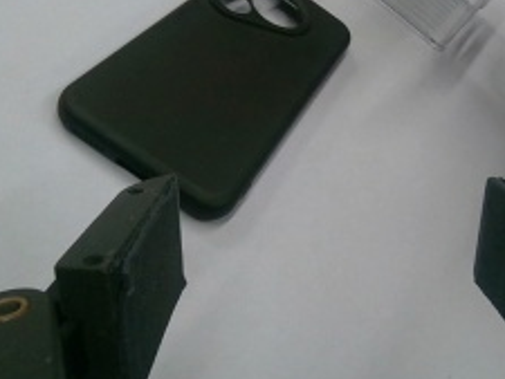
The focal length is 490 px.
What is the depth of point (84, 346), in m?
0.07
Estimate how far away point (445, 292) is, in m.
0.22
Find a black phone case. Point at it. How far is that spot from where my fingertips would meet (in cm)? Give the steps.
Where the fingertips would meet: pixel (324, 212), depth ≈ 11.2 cm
Black phone case: pixel (187, 106), depth ≈ 20.2 cm
Forward = object depth - fingertip depth = 20.2 - 11.2 = 9.0 cm
Right of the fingertips ≈ -4.8 cm
Down from the fingertips ≈ -4.3 cm
Total distance = sqrt(forward^2 + right^2 + down^2) = sqrt(9.0^2 + (-4.8)^2 + (-4.3)^2) = 11.1 cm
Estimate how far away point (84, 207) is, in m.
0.17
